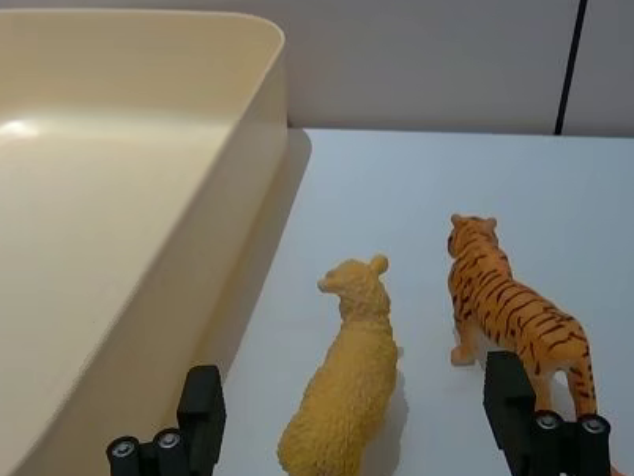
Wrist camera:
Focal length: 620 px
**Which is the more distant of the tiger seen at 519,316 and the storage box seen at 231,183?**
The more distant is the storage box.

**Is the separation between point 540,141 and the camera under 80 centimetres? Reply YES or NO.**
YES

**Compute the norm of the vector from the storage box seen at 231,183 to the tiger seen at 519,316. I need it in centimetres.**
Roughly 14.6 centimetres in a straight line.

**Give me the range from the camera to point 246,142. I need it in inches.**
Maybe 12.2 inches.

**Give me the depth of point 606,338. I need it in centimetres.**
Estimated at 28.3 centimetres.

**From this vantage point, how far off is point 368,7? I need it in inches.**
It's about 14.8 inches away.

